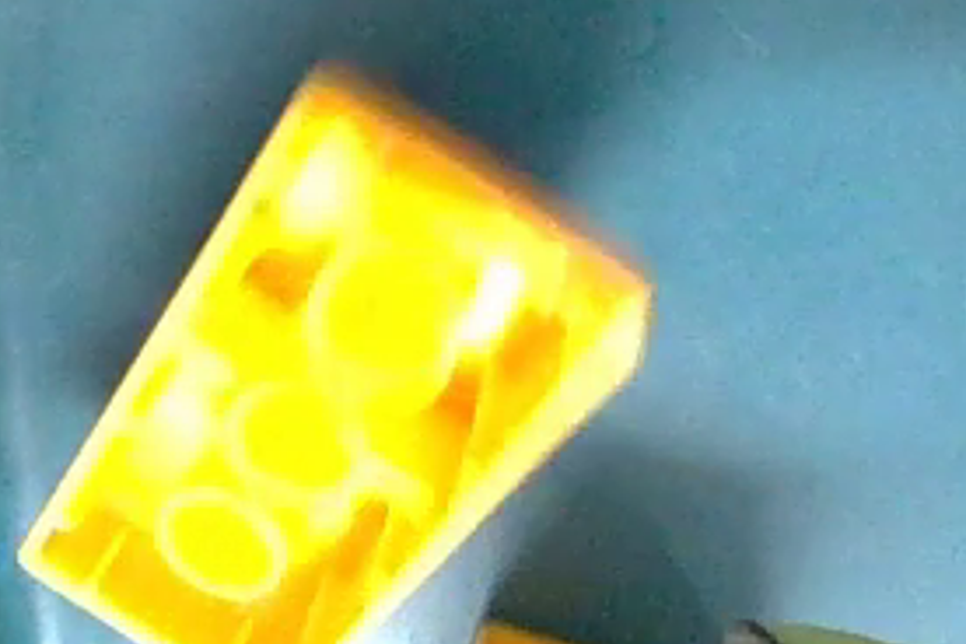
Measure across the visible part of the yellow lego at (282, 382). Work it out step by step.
Actual size ≈ 3.3 cm
Edge pixels: (166, 312), (492, 510)
Size in pixels = √((492 − 166)² + (510 − 312)²) = 381 px
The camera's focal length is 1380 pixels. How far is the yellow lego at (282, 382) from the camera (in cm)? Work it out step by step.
Depth = focal length × actual size / size in pixels = 1380 × 3.3 / 381 = 12.0 cm
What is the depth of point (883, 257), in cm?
13.5
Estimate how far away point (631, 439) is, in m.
0.143
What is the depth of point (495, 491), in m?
0.116
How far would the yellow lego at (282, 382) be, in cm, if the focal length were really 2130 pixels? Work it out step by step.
Depth = focal length × actual size / size in pixels = 2130 × 3.3 / 381 = 18.4 cm
